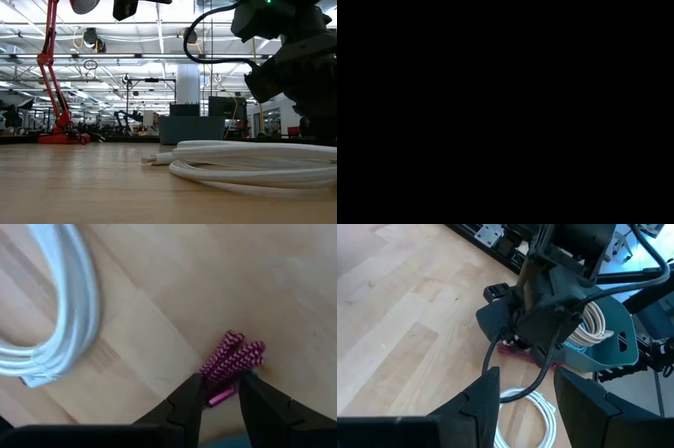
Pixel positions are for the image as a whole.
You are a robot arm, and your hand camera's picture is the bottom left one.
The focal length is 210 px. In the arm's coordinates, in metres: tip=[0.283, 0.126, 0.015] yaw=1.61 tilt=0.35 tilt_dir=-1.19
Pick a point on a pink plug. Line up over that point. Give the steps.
Pink plug: at (221, 397)
Spot straight below the gripper: (221, 374)
Gap right in the picture: about 0.001 m
Gap up in the picture: about -0.014 m
Picture right, in the arm's axes = (cos(yaw), sin(yaw)) = (cos(1.61), sin(1.61)) = (-0.039, 0.999)
Picture up, in the arm's axes = (-sin(yaw), cos(yaw)) = (-0.999, -0.039)
Move = gap right * picture right + gap up * picture up = 0.001 * (-0.039, 0.999) + (-0.014) * (-0.999, -0.039) = (0.014, 0.002) m
Target = tip + move = (0.283, 0.126) + (0.014, 0.002) = (0.297, 0.128) m
Length of the move = sqrt(0.014^2 + 0.002^2) = 0.014 m
Lined up before moving (within 0.02 m)? 0.014 < 0.02, so yes
